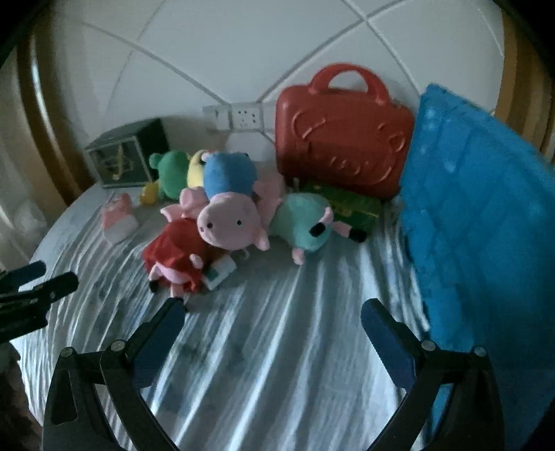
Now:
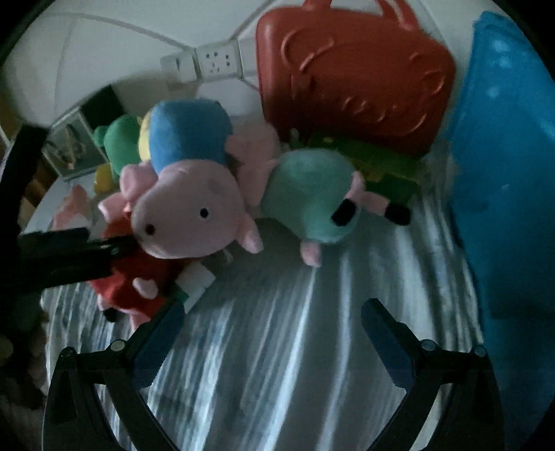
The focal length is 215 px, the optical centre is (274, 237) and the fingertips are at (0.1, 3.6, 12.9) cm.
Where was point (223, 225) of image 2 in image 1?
[248, 231]
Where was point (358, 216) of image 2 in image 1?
[329, 234]
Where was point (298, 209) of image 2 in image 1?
[291, 227]
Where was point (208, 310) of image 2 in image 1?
[228, 288]
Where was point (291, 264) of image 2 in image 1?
[285, 263]
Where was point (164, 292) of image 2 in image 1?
[204, 269]
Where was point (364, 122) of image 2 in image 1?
[345, 174]
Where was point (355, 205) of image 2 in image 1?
[325, 226]
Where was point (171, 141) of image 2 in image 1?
[222, 179]
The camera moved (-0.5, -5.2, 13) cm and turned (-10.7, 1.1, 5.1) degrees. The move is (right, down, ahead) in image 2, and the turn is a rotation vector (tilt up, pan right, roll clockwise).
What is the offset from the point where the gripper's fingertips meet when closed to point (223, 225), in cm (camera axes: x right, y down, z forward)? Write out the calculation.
Same point in image 1: (248, 231)
Lens distortion: small
Without the rotation = (248, 231) rotated by (10.7, -1.1, -5.1) degrees = (241, 193)
Shift in y = 193 - 225 = -32 px
Pixels from centre = 193 - 237 = -44 px
Depth = (focal length * move down - pixels from centre * move ahead) / shift = (215 * (-5.2) - (-44) * 13) / (-32) = (-1118 - (-572)) / (-32) = -546 / (-32) = 17.1 cm
Right of the camera: about -4.2 cm
Down from the camera: about -1.0 cm
From the fingertips = (right, down, depth) - fingertips = (-4.2, -1.0, 17.1) - (0.1, 3.6, 12.9) = (-4.3, -4.6, 4.2) cm
Between the fingers? no
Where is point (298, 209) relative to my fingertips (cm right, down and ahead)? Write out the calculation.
Same point in image 1: (291, 227)
Lens distortion: small
Without the rotation = (291, 227) rotated by (10.7, -1.1, -5.1) degrees = (284, 185)
Shift in y = 185 - 209 = -24 px
Pixels from centre = 185 - 237 = -52 px
Depth = (focal length * move down - pixels from centre * move ahead) / shift = (215 * (-5.2) - (-52) * 13) / (-24) = (-1118 - (-676)) / (-24) = -442 / (-24) = 18.4 cm
Right of the camera = (x - centre x) * depth / focal length = (298 - 274) * 18.4 / 215 = 2.1 cm
Down from the camera = (y - centre y) * depth / focal length = (209 - 237) * 18.4 / 215 = -2.4 cm
From the fingertips = (right, down, depth) - fingertips = (2.1, -2.4, 18.4) - (0.1, 3.6, 12.9) = (2.0, -6.0, 5.5) cm
Between the fingers? no
